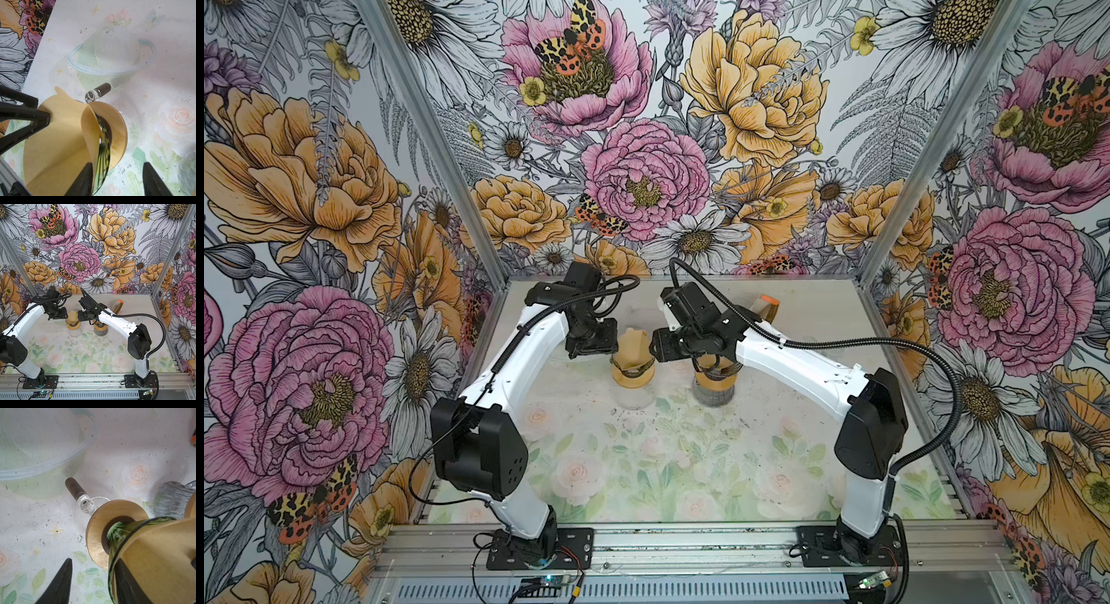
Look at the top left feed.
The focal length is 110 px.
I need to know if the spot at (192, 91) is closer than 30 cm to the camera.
Yes.
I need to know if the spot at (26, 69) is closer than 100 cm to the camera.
Yes.
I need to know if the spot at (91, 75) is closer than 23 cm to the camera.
No.
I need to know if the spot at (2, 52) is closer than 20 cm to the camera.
No.
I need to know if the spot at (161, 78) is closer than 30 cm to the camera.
Yes.
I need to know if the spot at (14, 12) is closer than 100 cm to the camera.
Yes.
